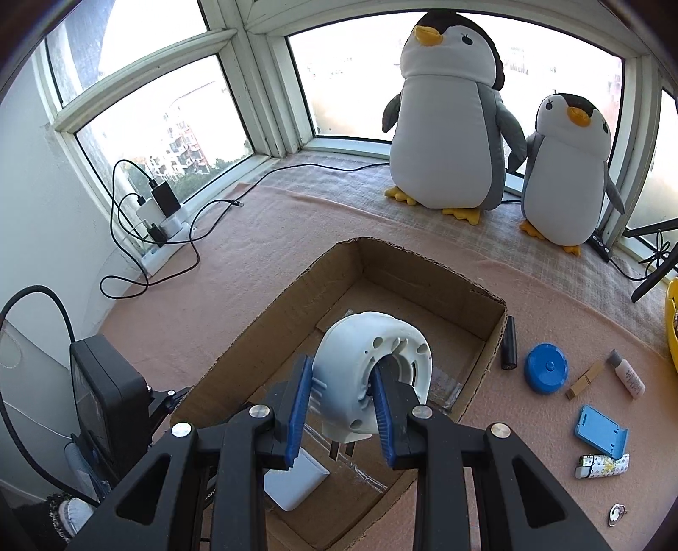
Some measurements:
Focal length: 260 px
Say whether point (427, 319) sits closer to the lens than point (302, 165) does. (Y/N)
Y
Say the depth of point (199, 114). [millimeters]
Approx. 422 mm
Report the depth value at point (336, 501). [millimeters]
Approx. 163 mm
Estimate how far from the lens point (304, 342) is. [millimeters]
Approx. 264 mm
